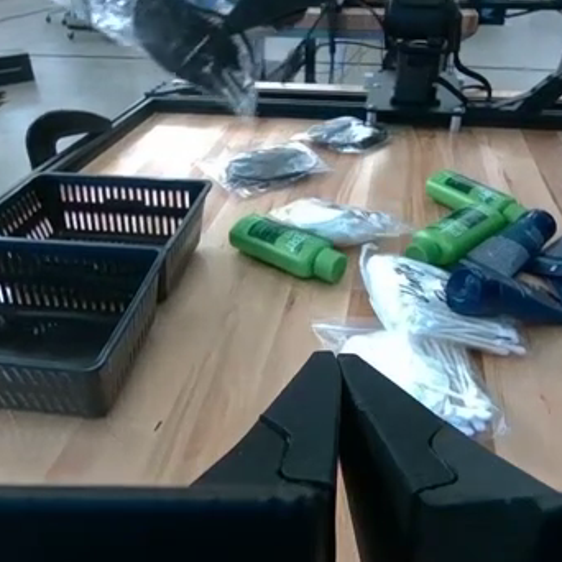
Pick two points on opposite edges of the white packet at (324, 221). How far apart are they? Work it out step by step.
Real size ≈ 11.1 cm
Endpoints: (272, 210), (393, 236)
Size in pixels = √((393 - 272)² + (236 - 210)²) = 124 px
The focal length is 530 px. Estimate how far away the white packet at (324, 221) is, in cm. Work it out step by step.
Distance from the camera = focal length × real size / size in pixels = 530 × 11.1 / 124 = 47.4 cm
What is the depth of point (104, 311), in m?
0.382
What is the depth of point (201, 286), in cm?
41.3
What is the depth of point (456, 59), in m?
0.710
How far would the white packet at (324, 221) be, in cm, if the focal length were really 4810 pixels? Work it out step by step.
Distance from the camera = focal length × real size / size in pixels = 4810 × 11.1 / 124 = 430.6 cm
